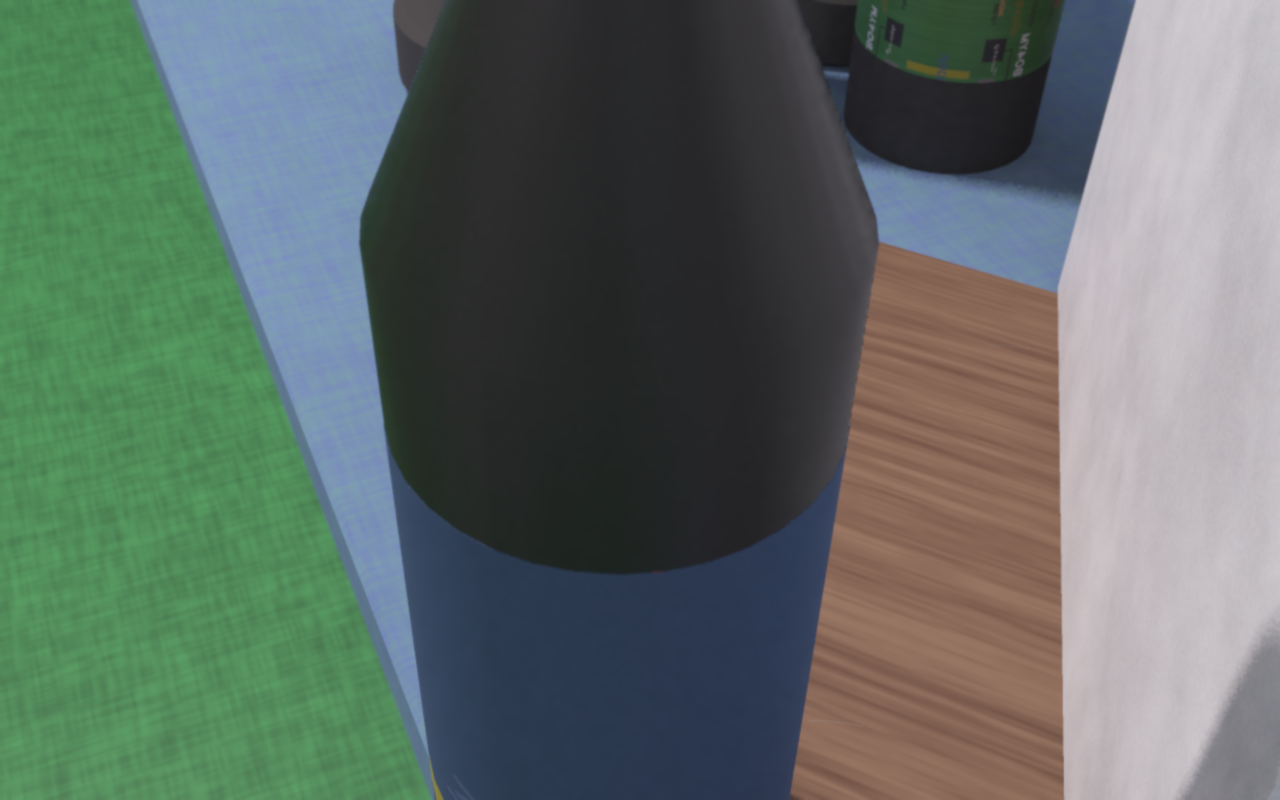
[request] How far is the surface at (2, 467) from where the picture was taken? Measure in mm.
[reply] It's about 1425 mm away.
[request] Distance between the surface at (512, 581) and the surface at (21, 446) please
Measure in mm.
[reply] My estimate is 1367 mm.
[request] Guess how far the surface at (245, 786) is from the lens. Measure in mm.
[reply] Around 1169 mm.
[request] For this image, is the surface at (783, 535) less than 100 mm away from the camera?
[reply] No.
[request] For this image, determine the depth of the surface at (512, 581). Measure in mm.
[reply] About 217 mm.
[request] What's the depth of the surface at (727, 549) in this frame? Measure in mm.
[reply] About 213 mm.
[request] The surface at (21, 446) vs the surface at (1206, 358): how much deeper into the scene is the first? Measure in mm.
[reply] My estimate is 1164 mm.
